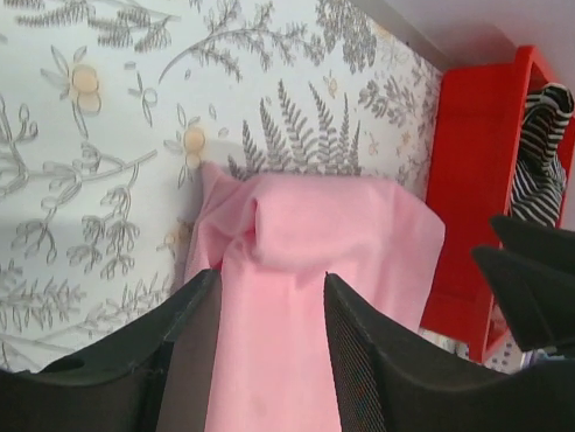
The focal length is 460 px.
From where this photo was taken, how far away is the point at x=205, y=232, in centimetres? ~21.2 centimeters
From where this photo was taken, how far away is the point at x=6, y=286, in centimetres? ~15.5 centimeters
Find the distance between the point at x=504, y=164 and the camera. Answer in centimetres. ~40.6 centimeters
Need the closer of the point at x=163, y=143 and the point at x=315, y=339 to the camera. the point at x=163, y=143
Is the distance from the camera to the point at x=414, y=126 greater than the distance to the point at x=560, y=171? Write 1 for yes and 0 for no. 0
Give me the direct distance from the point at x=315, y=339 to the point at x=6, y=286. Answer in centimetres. ~18.8 centimeters
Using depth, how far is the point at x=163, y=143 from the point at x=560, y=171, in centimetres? ~52.9 centimeters
